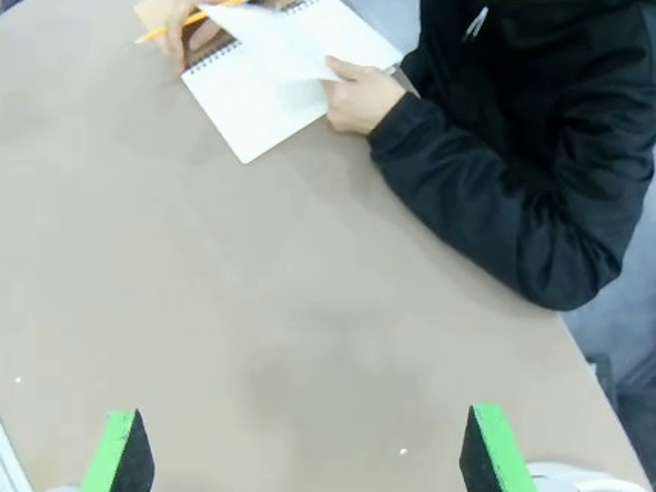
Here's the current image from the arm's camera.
> The spot at pixel (25, 80) or the spot at pixel (39, 489), farther from camera?
The spot at pixel (25, 80)
> The spot at pixel (493, 186) or the spot at pixel (644, 355), farther from camera?
The spot at pixel (644, 355)
> Depth reading at the spot at pixel (358, 128)? Roughly is fine. Spell it out.
Fifty-eight centimetres
> What's the camera's distance to the spot at pixel (208, 431)? Roughly is fine. Spell it out.
Fifty-four centimetres
